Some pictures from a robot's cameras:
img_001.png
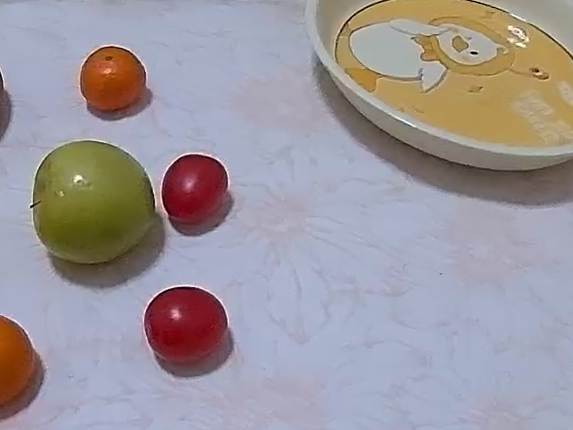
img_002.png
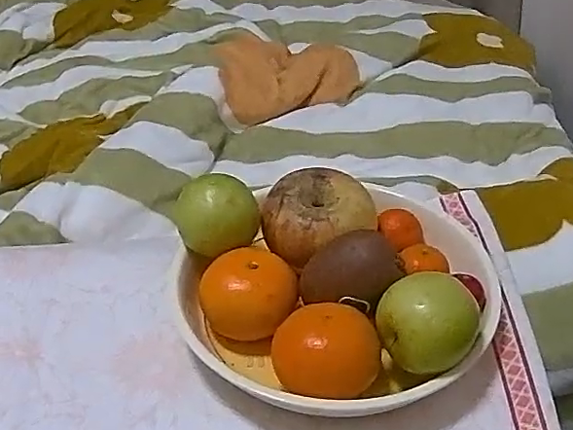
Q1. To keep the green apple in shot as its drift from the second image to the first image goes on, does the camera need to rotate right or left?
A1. left

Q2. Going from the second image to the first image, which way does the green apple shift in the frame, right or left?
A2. left

